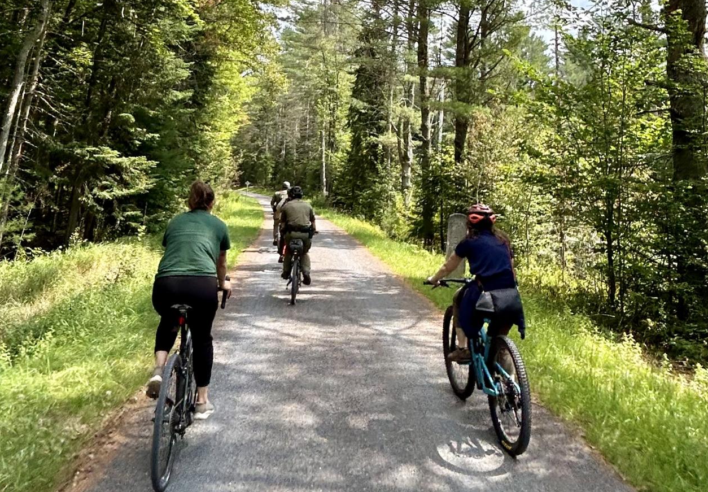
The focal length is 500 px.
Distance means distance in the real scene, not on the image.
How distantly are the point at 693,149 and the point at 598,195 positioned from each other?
1367mm

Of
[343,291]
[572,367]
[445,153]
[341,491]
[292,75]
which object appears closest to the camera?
[341,491]

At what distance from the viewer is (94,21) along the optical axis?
39.1 ft

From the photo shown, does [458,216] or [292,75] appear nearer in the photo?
[458,216]

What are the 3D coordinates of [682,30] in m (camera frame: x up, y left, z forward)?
(2.99, -4.57, 7.16)

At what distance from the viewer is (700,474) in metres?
3.23

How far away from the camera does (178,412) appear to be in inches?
132

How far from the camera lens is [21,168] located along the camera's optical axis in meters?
11.6

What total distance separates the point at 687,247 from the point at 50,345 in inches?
327

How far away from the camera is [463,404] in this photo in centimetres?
450

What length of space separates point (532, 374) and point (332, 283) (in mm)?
5454

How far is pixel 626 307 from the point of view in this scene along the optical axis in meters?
8.23

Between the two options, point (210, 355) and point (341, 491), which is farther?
point (210, 355)

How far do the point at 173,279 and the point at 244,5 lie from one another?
565 inches

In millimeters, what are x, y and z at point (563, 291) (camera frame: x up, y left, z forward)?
(-891, -4127, 10032)

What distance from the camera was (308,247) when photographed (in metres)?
8.61

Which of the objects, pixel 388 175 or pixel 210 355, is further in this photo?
pixel 388 175

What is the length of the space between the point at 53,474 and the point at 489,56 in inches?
567

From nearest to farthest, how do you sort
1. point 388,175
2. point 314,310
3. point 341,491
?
point 341,491 → point 314,310 → point 388,175

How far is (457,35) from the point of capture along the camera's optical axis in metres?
14.8

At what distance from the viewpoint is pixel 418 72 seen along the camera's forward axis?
1414 cm

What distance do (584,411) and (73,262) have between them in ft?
32.0

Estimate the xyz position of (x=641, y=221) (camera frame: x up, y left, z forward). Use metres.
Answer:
(0.38, -4.46, 7.94)
